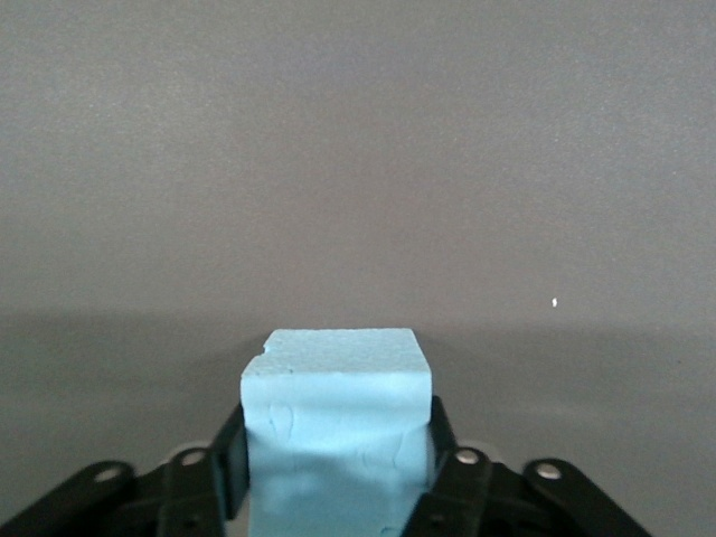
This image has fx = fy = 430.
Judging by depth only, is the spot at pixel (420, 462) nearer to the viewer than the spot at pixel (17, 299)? Yes.
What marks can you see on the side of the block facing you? Faint curved dents or scratches
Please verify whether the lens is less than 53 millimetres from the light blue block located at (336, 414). No.
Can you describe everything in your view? A light blue, foam-like block sits between the two black jaws of a gripper at the bottom of the view. Behind it is a plain grey surface, darker in its lower part, with a tiny white speck on the right. Nothing else stands out in the scene.
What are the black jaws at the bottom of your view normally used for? Gripping and holding objects
